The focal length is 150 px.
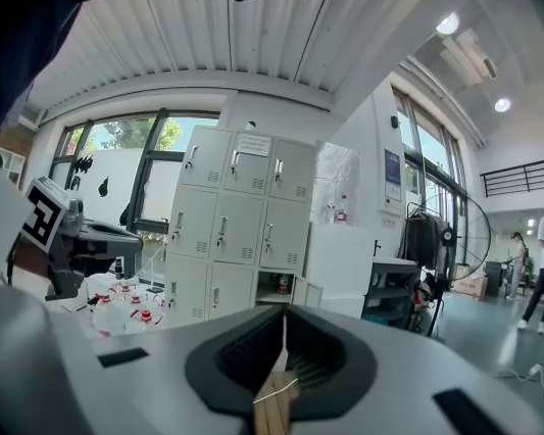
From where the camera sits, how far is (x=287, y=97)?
149.4cm

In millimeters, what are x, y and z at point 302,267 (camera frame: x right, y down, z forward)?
(199, 325, 963)

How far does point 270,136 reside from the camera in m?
1.009

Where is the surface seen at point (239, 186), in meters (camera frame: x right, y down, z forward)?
(-0.205, -0.196, 0.960)

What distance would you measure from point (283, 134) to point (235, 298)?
1.522 meters

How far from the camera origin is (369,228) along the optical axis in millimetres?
1541

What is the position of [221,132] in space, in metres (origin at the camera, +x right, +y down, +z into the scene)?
(-0.345, -0.582, 0.975)

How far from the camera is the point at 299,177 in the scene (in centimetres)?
100.7

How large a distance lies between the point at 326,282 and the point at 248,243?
563mm

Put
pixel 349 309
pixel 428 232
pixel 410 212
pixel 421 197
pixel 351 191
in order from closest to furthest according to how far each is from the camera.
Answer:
pixel 349 309, pixel 351 191, pixel 428 232, pixel 410 212, pixel 421 197

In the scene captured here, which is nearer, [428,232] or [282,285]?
[282,285]

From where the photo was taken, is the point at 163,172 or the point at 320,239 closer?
the point at 320,239

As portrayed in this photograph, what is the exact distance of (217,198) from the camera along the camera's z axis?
0.939 metres

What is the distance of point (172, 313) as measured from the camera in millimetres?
839

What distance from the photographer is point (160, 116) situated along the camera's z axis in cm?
157.8

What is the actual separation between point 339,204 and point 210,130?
1037mm

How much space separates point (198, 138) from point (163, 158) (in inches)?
38.45

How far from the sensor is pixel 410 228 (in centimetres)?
155.1

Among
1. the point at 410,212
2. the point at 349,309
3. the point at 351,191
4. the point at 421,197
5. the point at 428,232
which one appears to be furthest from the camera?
the point at 421,197

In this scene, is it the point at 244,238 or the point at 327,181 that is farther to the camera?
the point at 327,181

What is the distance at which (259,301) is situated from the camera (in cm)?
97.6

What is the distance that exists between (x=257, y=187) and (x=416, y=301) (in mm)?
2080

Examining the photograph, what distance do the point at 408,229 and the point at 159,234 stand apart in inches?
117.79
